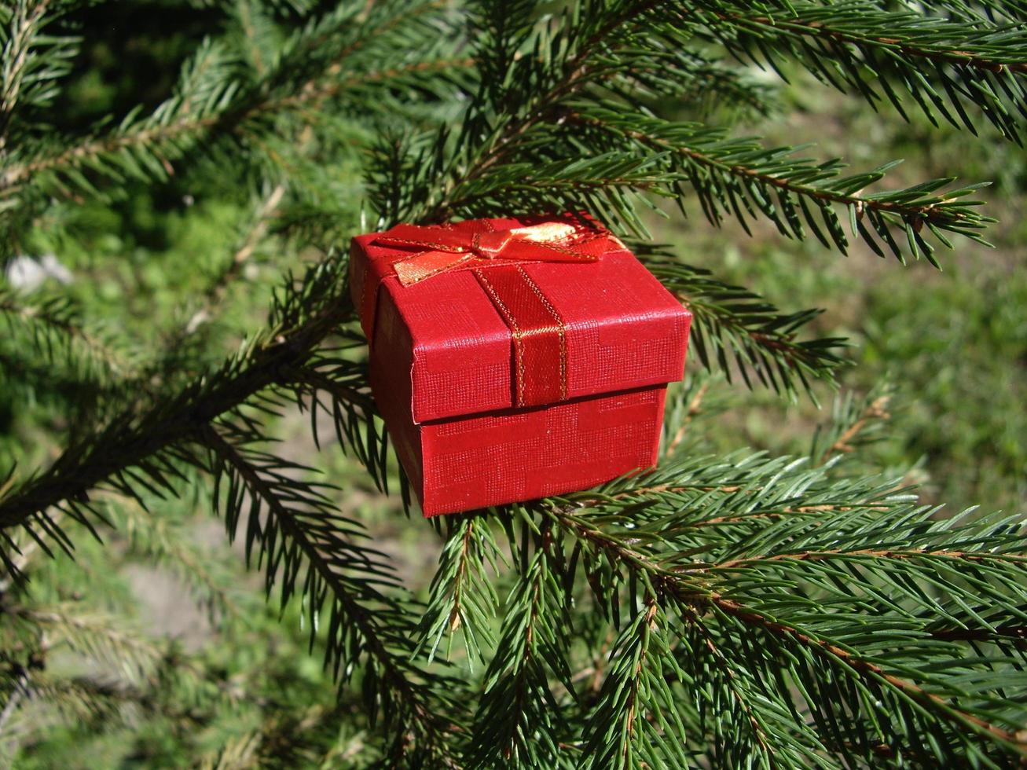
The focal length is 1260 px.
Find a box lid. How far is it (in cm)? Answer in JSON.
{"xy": [482, 346], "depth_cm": 19.5}
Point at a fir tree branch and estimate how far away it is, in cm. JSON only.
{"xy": [796, 187], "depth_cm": 20.4}
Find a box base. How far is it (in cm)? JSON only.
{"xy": [526, 449], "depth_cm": 20.7}
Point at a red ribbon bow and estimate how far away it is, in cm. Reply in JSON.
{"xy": [498, 285], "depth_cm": 20.4}
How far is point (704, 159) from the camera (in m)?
0.21
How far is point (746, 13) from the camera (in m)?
0.20
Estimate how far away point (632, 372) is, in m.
0.21
